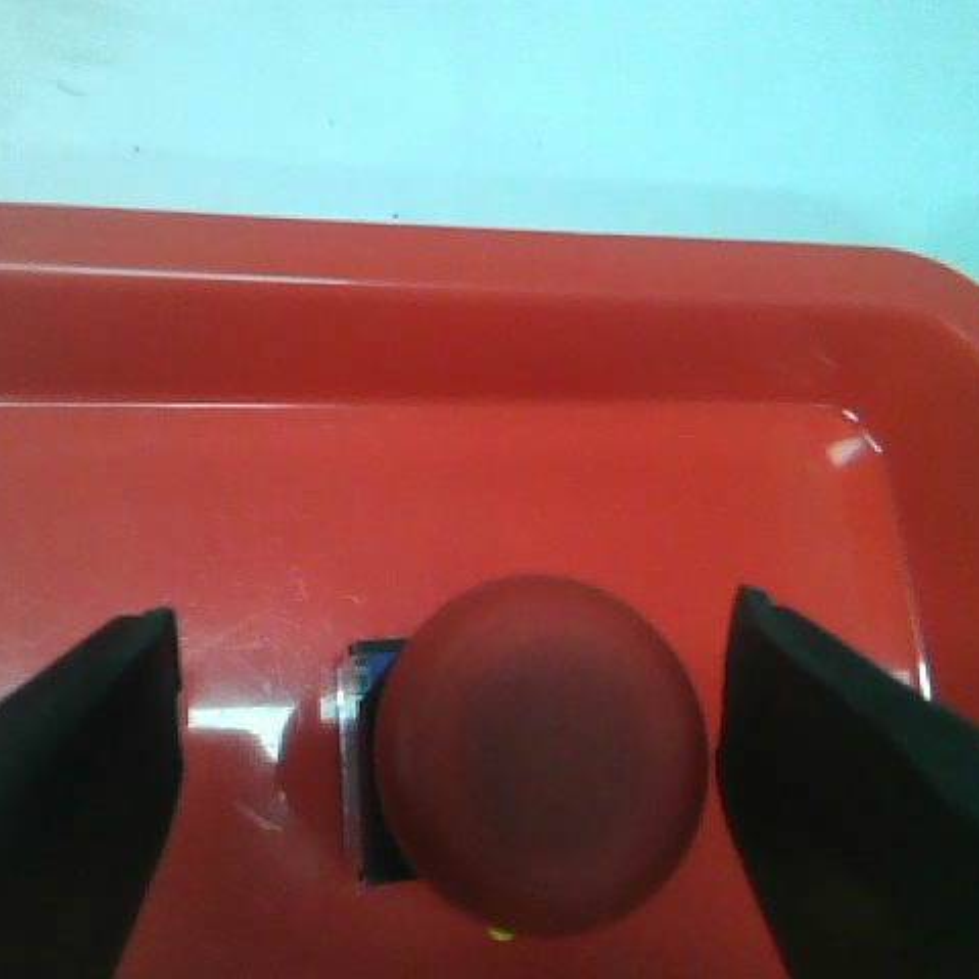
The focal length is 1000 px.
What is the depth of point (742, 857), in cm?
11.1
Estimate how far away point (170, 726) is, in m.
0.109
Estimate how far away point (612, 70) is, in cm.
24.6
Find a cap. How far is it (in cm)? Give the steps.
Position in the image: (540, 753)
Edge pixels: (512, 577), (536, 934)
Apparent size = sqrt((536 - 512)^2 + (934 - 577)^2) = 358 px
Physical size: about 3.8 cm
Distance from the camera = focal length * physical size / apparent size = 1000 * 3.8 / 358 = 10.6 cm
